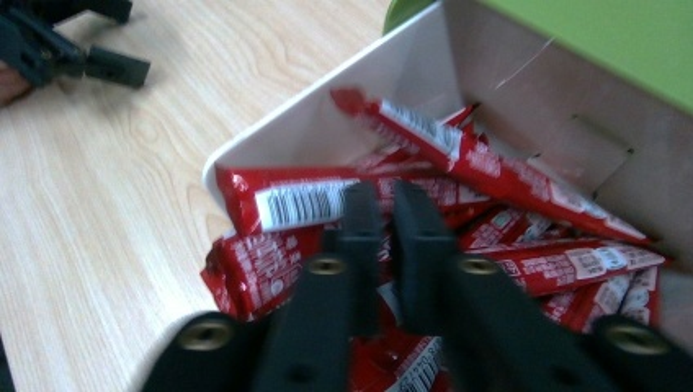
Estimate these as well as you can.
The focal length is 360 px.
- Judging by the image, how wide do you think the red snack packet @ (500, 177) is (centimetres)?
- 1.3 centimetres
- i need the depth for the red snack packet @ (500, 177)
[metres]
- 0.113 metres
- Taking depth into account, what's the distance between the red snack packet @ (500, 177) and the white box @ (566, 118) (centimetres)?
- 5.6 centimetres
